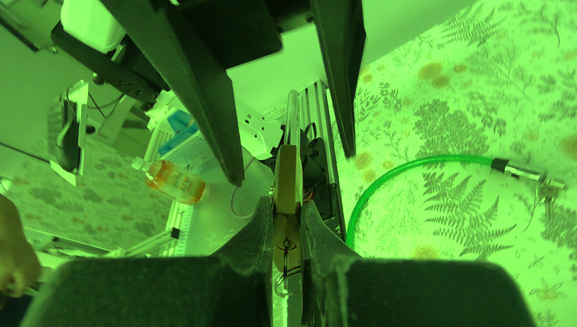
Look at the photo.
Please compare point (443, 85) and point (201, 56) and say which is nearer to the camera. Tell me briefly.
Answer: point (201, 56)
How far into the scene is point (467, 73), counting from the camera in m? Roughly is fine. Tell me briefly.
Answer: About 0.52 m.
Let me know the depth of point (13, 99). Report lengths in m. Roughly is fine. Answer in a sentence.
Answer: Point (13, 99) sits about 1.79 m away.
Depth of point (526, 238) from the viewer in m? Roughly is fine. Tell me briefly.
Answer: Somewhere near 0.35 m.
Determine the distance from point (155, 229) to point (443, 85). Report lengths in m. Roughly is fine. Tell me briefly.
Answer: Somewhere around 2.20 m.
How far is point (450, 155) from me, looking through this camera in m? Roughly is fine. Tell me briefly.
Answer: Close to 0.45 m.
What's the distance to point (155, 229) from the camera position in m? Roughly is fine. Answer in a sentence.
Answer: That's 2.20 m.
